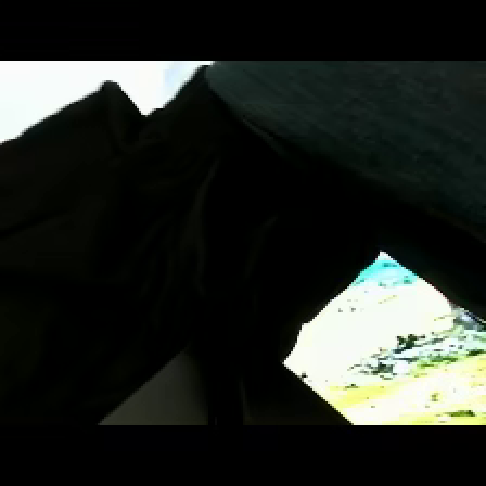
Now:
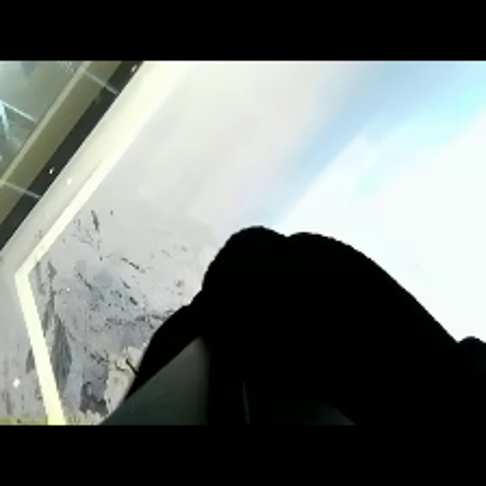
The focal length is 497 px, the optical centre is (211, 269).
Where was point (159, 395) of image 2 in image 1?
on the gripper
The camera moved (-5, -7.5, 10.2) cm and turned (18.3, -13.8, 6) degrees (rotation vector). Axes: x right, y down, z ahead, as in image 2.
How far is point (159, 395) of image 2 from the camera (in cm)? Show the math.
Same point in image 1: it moves with the camera, so can't triangulate
Depth: about 13.8 cm
